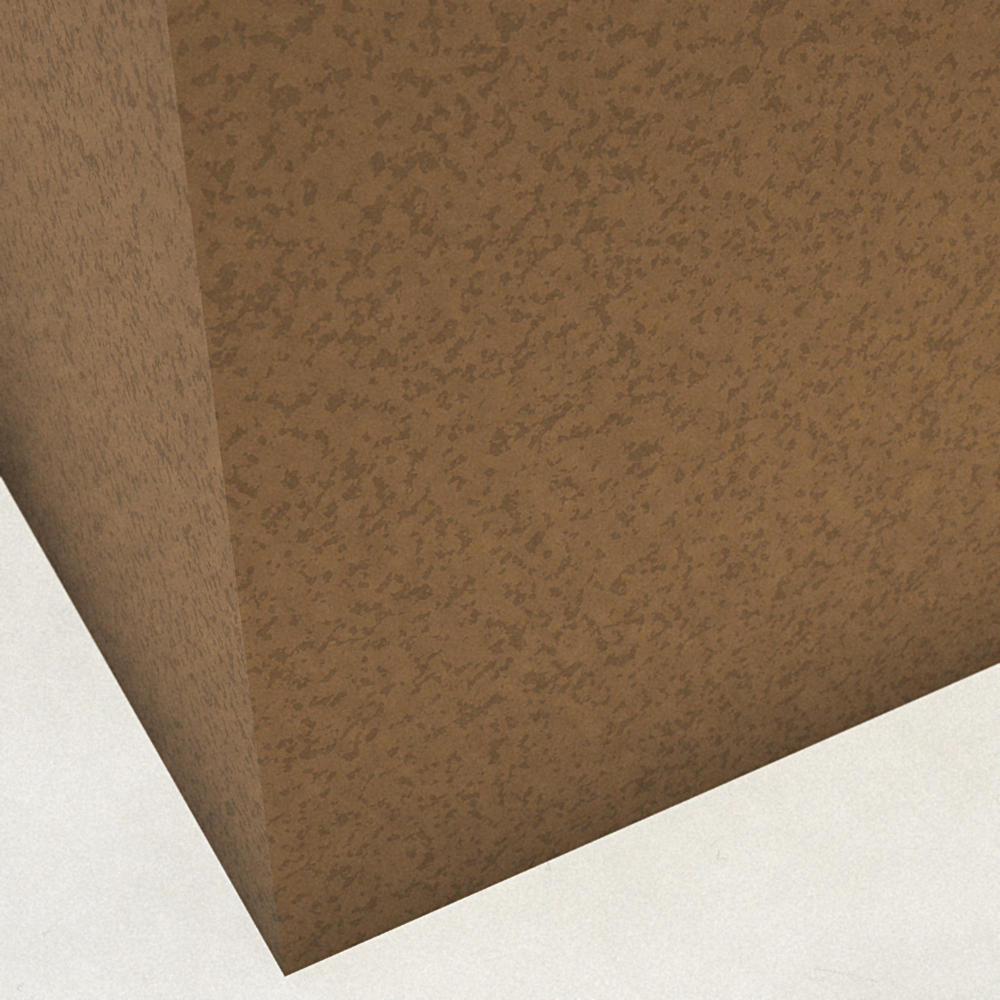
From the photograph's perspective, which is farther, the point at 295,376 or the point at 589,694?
the point at 589,694

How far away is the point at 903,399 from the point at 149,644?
151mm

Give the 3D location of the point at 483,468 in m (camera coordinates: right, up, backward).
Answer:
(-0.003, 0.005, -0.290)

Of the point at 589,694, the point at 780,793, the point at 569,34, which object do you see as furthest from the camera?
the point at 780,793

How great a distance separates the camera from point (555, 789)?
34.6 centimetres

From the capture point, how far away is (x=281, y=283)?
251mm

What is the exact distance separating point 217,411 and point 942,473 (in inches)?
6.21

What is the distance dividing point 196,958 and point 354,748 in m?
0.06

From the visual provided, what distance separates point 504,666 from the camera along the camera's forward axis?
319mm

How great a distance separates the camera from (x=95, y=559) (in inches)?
14.80

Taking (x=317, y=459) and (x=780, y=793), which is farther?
(x=780, y=793)

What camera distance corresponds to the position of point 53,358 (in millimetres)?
350

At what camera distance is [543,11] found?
9.78 inches

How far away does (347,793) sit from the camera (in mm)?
317

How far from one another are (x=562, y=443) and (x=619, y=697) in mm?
65

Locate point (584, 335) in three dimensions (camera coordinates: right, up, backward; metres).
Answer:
(0.013, 0.026, -0.285)

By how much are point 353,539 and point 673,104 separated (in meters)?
0.08

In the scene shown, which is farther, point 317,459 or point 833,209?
point 833,209

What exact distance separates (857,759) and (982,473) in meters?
0.07

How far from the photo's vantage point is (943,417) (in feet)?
1.12

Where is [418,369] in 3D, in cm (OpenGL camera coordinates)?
(-1.2, 2.0, -27.2)

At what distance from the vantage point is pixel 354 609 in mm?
293

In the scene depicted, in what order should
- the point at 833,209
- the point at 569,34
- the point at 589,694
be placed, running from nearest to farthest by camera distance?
1. the point at 569,34
2. the point at 833,209
3. the point at 589,694
